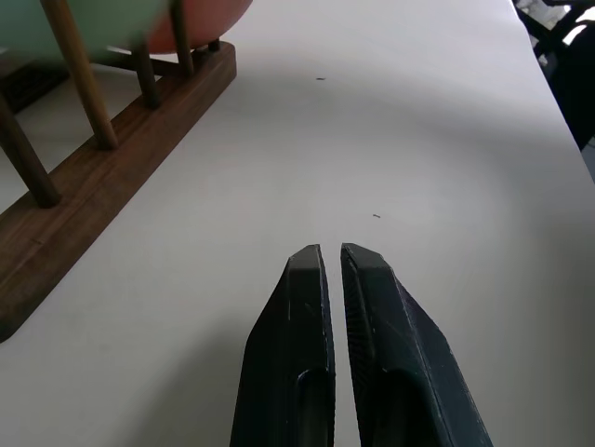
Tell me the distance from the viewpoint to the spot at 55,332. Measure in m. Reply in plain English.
The image puts the spot at 55,332 at a depth of 0.123 meters.
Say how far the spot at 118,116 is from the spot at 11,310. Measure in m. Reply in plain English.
The Euclidean distance from the spot at 118,116 to the spot at 11,310 measures 0.098 meters.
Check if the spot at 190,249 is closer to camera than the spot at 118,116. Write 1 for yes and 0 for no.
1
